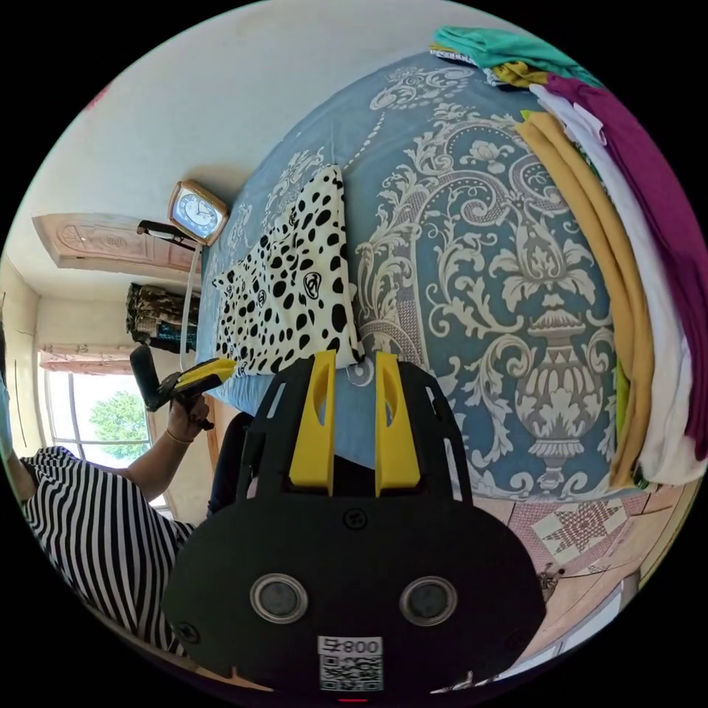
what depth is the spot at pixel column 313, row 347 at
I'd say 25.9 cm.
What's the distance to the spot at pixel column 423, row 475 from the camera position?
It's 6.0 cm away.
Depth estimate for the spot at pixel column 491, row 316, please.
14.0 cm.
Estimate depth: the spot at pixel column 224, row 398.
Roughly 56.5 cm.
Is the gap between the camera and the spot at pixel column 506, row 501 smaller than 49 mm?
no
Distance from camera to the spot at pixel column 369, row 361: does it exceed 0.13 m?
yes
